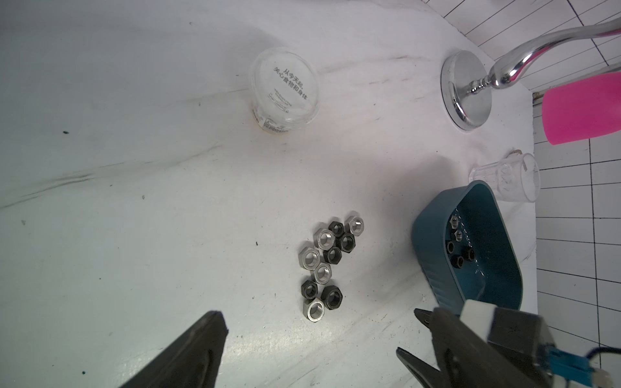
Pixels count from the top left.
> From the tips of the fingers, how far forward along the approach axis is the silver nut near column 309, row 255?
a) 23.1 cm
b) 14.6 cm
b)
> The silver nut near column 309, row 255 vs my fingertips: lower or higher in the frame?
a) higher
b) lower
a)
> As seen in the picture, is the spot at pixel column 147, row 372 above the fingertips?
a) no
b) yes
a)
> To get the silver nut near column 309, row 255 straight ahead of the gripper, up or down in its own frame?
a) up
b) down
b)
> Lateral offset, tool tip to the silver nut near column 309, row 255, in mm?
left 14 mm
